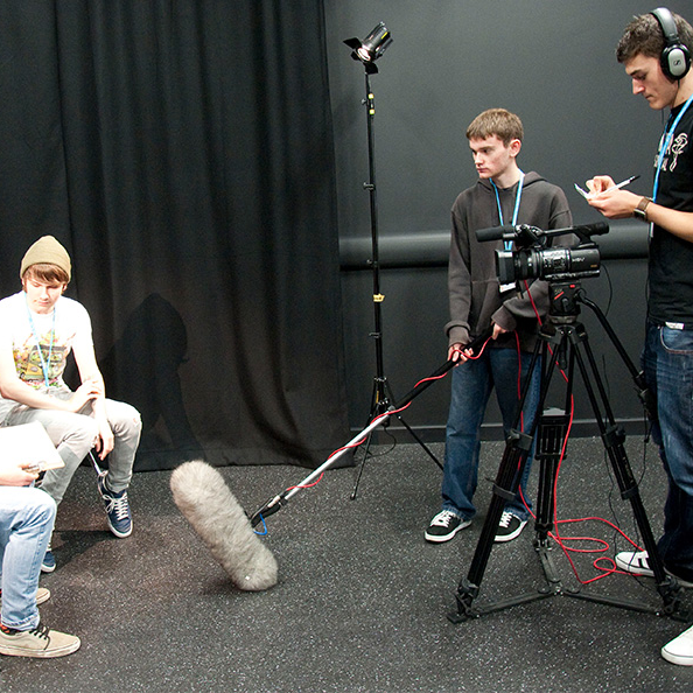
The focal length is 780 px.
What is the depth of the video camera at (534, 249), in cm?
224.6
